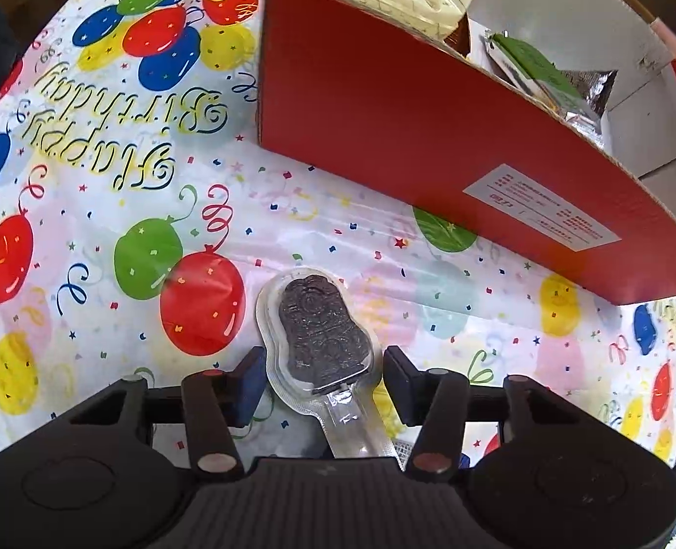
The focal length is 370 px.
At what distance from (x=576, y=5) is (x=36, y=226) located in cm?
41.3

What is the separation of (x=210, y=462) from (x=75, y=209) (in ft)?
0.549

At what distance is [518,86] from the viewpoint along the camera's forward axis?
0.213m

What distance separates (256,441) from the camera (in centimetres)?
15.9

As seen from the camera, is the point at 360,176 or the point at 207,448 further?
the point at 360,176

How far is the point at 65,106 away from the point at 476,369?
0.296 m

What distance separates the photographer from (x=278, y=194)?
183mm

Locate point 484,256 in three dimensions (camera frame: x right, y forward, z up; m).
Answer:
(0.086, 0.203, 0.010)

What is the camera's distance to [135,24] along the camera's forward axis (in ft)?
0.601

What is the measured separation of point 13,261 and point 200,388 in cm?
15.8

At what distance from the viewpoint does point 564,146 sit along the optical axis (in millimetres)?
103

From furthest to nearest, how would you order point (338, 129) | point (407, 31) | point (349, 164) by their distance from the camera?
point (349, 164), point (338, 129), point (407, 31)

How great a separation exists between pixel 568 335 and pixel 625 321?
0.076 m

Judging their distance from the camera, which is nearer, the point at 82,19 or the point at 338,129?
the point at 338,129

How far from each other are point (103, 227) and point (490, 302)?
215 millimetres

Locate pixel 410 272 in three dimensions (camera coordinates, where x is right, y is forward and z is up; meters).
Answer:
(0.038, 0.191, 0.001)

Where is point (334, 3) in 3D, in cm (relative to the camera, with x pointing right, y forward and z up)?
(0.0, 8.3, 7.7)

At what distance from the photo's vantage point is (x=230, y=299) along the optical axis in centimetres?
16.9

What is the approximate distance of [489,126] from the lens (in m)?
0.112

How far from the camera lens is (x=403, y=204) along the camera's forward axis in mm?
197

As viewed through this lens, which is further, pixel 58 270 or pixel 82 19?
pixel 82 19

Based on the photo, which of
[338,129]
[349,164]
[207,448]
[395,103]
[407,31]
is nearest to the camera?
[207,448]

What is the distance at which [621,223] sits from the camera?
5.03 inches
